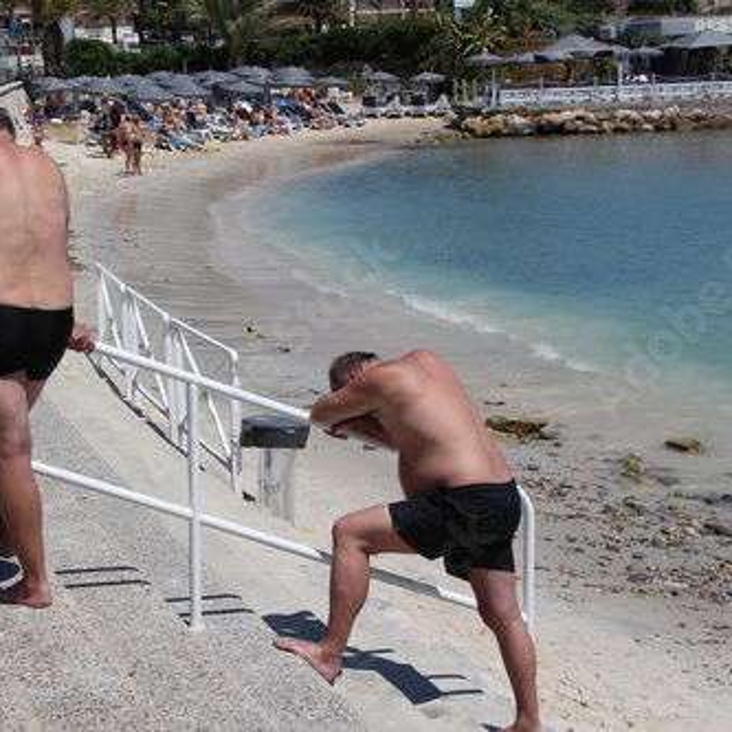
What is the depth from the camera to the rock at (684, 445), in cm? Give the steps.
Edges: (663, 444), (705, 447)
True span across the line of sight ≈ 36.4 cm
Span in pixels = √((705 − 663)² + (447 − 444)²) = 42 px
Focal length ≈ 1220 px
Depth = focal length × true span / span in pixels = 1220 × 36.4 / 42 = 1057.3 cm
